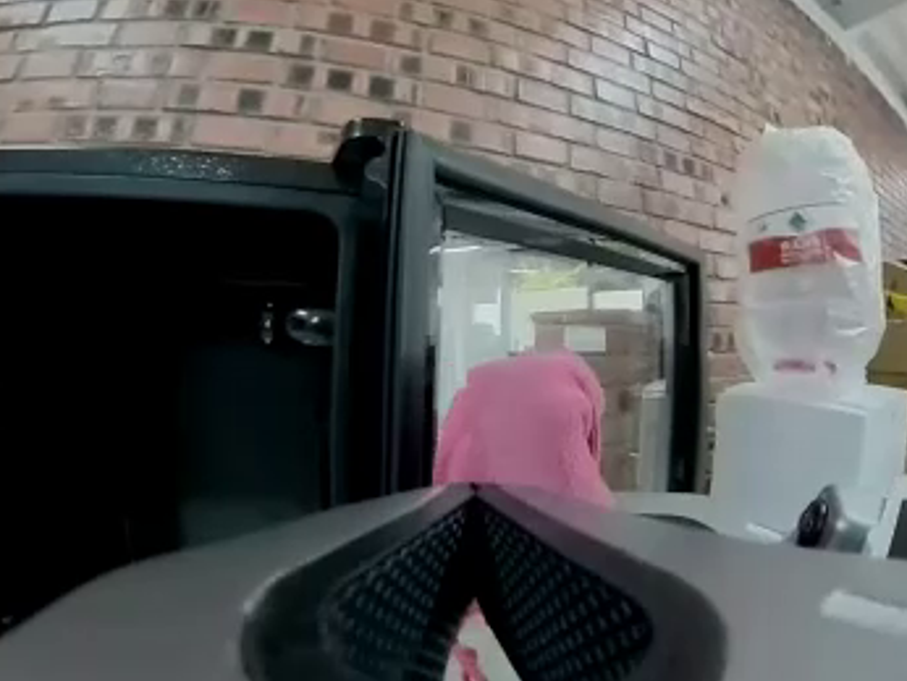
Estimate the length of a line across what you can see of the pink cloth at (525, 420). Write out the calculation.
Actual size ≈ 5.6 cm
Edges: (452, 411), (600, 430)
Size in pixels = √((600 - 452)² + (430 - 411)²) = 149 px
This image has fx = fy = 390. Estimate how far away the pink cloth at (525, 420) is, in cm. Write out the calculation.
Distance = focal length · actual size / size in pixels = 390 · 5.6 / 149 = 14.7 cm
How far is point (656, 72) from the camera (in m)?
0.87
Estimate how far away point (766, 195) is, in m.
0.60
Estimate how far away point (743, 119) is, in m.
1.00
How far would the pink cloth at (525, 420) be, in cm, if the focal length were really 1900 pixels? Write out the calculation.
Distance = focal length · actual size / size in pixels = 1900 · 5.6 / 149 = 71.4 cm
